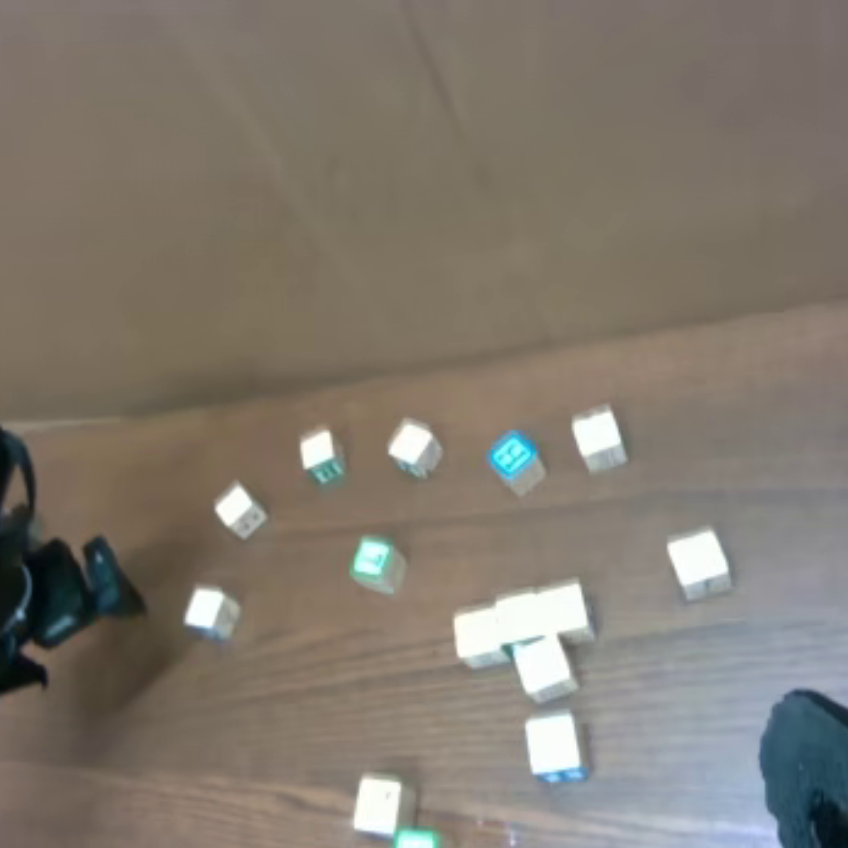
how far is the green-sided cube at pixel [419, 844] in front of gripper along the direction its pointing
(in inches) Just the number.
10.5
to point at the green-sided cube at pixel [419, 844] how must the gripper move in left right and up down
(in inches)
right by 0.7 and down by 14.2
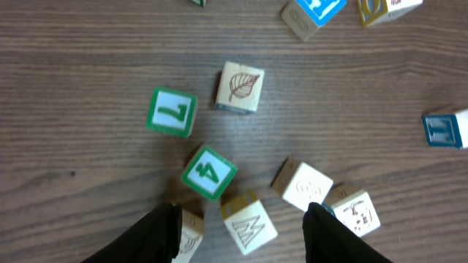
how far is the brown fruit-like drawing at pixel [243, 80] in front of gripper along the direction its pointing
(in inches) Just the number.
3.7
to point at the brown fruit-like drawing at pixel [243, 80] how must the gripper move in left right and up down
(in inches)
right by 0.3 and up by 1.2
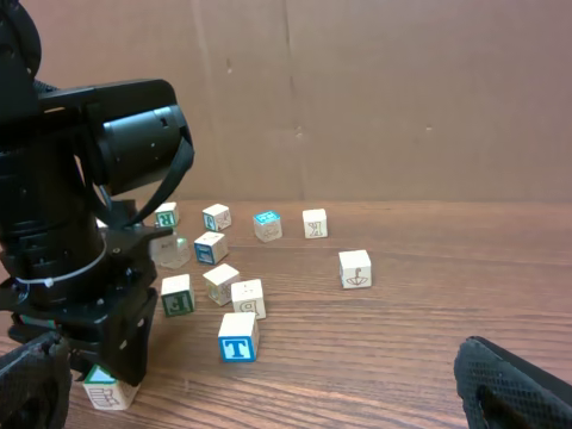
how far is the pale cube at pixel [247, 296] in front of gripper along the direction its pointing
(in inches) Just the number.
9.5
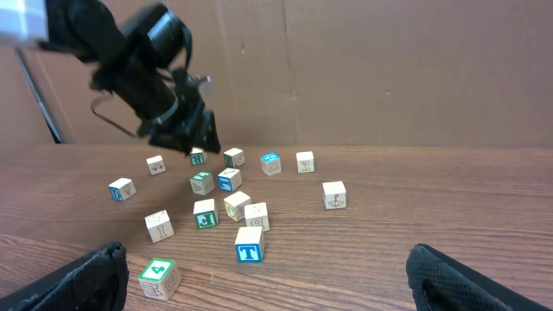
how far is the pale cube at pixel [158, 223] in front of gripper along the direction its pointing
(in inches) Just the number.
9.7
